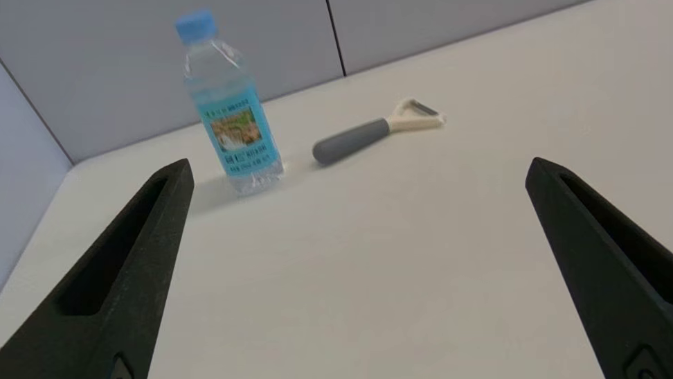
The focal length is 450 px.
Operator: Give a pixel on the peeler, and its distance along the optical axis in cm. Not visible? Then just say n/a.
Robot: [378, 132], 47.1cm
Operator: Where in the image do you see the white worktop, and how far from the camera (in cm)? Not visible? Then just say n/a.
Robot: [401, 298], 31.0cm
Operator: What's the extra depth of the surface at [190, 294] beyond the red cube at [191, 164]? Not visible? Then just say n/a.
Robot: n/a
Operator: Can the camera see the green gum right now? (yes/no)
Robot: No.
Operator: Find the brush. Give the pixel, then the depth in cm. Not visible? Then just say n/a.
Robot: n/a
